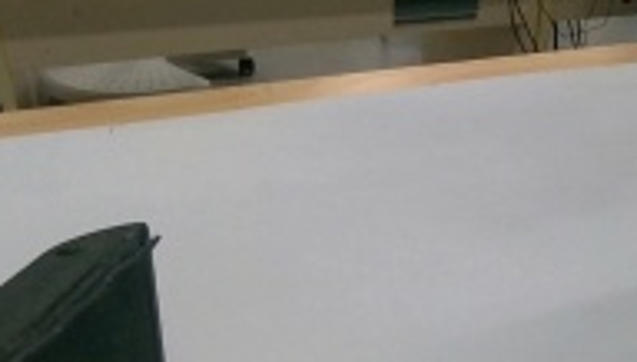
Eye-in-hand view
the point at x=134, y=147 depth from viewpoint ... 412 mm
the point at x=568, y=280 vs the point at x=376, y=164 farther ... The point at x=376, y=164
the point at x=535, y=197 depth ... 350 mm
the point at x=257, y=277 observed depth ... 298 mm
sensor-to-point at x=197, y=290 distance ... 290 mm
